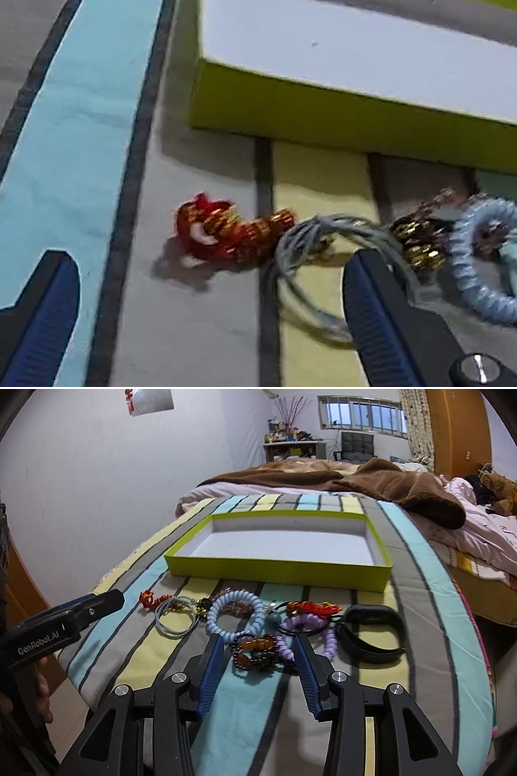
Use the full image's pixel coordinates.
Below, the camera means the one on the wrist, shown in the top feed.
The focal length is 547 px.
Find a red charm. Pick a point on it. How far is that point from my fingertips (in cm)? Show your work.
Where the fingertips would meet: at (206, 262), depth: about 13.1 cm
Red charm: at (212, 224), depth: about 17.7 cm
Forward = object depth - fingertip depth = 17.7 - 13.1 = 4.6 cm
Right of the fingertips: about 0.2 cm
Down from the fingertips: about -0.1 cm
Total distance = sqrt(forward^2 + right^2 + down^2) = sqrt(4.6^2 + 0.2^2 + (-0.1)^2) = 4.6 cm
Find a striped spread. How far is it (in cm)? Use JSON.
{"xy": [75, 131], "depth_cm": 21.6}
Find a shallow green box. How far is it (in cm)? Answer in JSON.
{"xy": [395, 122], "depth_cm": 22.7}
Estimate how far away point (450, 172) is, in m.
0.240
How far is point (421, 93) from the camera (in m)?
0.280
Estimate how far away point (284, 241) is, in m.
0.182
